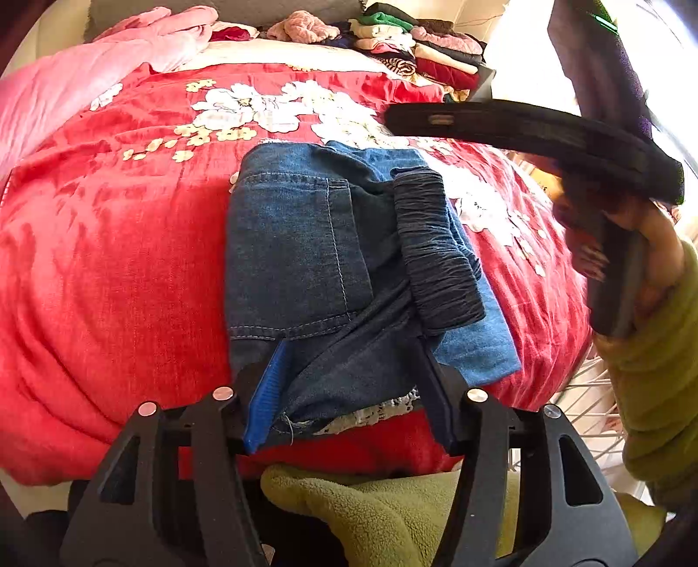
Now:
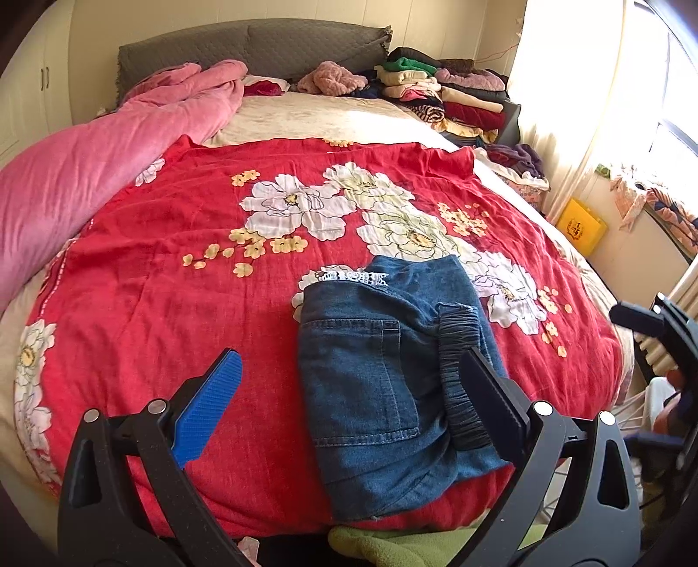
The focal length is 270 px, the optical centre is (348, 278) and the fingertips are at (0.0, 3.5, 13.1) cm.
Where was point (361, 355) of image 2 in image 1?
[300, 213]
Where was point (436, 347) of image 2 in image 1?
[391, 201]
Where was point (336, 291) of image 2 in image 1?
[276, 149]
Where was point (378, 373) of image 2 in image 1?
[320, 235]
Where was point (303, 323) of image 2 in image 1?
[236, 183]
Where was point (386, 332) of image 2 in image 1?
[332, 189]
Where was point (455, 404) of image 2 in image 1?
[418, 255]
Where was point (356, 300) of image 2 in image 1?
[298, 157]
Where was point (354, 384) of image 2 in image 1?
[286, 250]
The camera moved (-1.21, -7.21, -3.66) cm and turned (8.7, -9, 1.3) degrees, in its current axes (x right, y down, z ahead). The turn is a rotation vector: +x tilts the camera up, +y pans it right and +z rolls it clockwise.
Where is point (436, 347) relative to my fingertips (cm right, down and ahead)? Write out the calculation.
In image 1: (391, 201)
Lens distortion: small
With the camera's turn undone = (391, 201) rotated by (-8.7, 9, -1.3) degrees = (433, 240)
Disparity in y = 240 - 347 = -107 px
Pixels from centre = 240 - 278 = -38 px
Depth = (focal length * move down - pixels from centre * move ahead) / disparity = (270 * (-7.21) - (-38) * (-3.66)) / (-107) = (-1946.7 - 139.08) / (-107) = -2085.78 / (-107) = 19.5 cm
Right of the camera ≈ 6.7 cm
Down from the camera ≈ 5.3 cm
Offset = (right, down, depth) - fingertips = (6.7, 5.3, 19.5) - (0.0, 3.5, 13.1) = (6.7, 1.8, 6.4) cm
Would the fingertips close on that exact spot? no
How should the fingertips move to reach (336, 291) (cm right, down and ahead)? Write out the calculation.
In image 1: (276, 149)
Lens distortion: too large to triangulate
Depth by eye ≈ 21.8 cm
Right of the camera = (x - centre x) * depth / focal length = (336 - 348) * 21.8 / 270 = -1.0 cm
Down from the camera = (y - centre y) * depth / focal length = (291 - 278) * 21.8 / 270 = 1.0 cm
Offset = (right, down, depth) - fingertips = (-1.0, 1.0, 21.8) - (0.0, 3.5, 13.1) = (-1.0, -2.5, 8.7) cm
Would the fingertips close on that exact spot? no
